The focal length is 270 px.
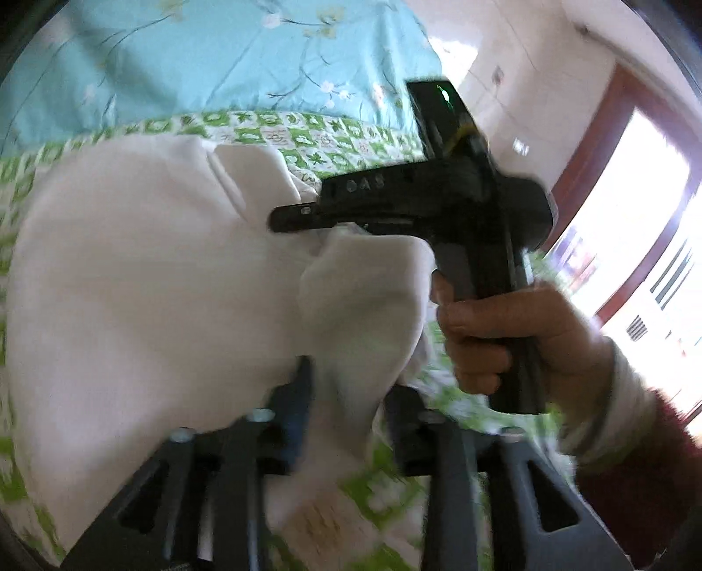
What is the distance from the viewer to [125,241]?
0.132m

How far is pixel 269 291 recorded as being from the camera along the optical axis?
160 mm

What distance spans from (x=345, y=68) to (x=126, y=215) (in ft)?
1.551

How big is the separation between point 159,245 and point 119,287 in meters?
0.039

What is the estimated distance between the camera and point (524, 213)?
103 mm

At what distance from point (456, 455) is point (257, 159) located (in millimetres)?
237

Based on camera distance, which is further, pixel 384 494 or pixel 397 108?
pixel 397 108

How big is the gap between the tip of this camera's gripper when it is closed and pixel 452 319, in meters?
0.058

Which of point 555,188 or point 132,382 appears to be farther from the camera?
point 555,188

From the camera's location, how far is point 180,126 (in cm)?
25.3

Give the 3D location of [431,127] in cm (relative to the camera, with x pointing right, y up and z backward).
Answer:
(4.7, 9.2, -12.3)

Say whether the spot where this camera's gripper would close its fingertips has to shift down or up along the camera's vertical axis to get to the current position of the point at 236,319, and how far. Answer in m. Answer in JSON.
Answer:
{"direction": "up", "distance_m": 0.021}

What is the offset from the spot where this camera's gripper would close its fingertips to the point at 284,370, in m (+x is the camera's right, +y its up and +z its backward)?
(-0.031, -0.004, -0.003)

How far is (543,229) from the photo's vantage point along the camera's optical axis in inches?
4.05

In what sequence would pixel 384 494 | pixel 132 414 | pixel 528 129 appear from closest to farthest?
pixel 132 414 < pixel 384 494 < pixel 528 129

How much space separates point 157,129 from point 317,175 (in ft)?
0.753

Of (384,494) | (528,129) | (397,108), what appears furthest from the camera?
(528,129)

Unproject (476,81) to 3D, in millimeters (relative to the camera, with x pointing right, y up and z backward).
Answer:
(569, 926, -793)

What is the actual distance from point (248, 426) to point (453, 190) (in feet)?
0.393

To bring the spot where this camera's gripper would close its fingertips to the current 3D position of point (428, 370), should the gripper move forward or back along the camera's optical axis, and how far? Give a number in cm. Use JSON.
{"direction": "forward", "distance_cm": 5.9}

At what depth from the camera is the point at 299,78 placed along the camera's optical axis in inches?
13.72

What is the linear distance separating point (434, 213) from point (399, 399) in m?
0.082

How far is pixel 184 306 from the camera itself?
0.434ft

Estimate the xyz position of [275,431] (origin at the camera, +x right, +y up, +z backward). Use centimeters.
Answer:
(-2.2, -4.2, -7.5)

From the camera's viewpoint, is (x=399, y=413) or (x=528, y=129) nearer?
(x=399, y=413)

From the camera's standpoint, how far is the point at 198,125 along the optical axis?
0.871ft

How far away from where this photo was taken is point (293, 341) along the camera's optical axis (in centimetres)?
14.6
